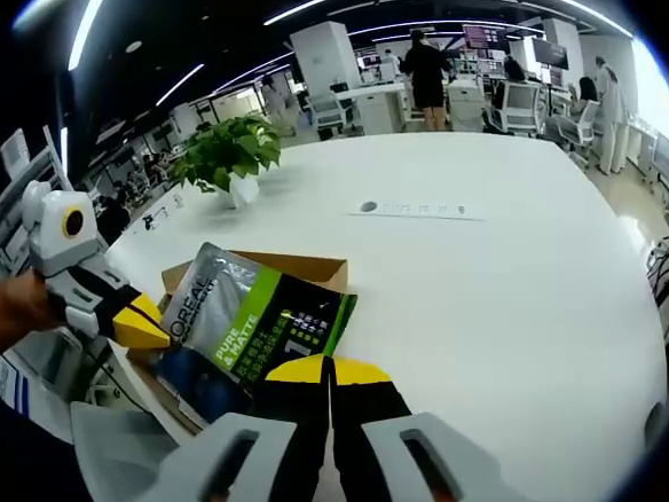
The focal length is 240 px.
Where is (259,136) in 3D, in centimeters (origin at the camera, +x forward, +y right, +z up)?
(66.3, -23.0, 35.4)

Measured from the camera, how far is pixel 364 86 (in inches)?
170.72

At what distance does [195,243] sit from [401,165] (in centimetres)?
68.6

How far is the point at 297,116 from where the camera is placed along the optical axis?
4.699 m

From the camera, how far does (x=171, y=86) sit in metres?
3.911

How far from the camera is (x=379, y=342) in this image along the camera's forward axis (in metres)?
0.304

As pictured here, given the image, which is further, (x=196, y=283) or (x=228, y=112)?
(x=228, y=112)

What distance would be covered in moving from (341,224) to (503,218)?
35.3 cm

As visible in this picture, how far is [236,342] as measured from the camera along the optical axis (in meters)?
0.140

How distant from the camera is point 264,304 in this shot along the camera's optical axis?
150 mm

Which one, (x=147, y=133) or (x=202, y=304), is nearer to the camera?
(x=202, y=304)

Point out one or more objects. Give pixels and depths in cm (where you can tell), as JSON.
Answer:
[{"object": "box", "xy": [298, 266], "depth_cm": 40.6}, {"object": "round cable port", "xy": [369, 206]}, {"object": "potted plant", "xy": [229, 151], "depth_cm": 61.8}, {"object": "large white table", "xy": [477, 277], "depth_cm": 32.9}]

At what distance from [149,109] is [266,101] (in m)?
3.408

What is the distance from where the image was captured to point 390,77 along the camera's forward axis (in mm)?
4170

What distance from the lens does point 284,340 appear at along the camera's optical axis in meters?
0.134

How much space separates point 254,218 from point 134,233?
102.7 cm

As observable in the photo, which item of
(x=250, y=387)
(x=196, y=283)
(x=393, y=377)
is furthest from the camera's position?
(x=393, y=377)

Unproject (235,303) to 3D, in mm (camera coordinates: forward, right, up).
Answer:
(154, -68, -36)
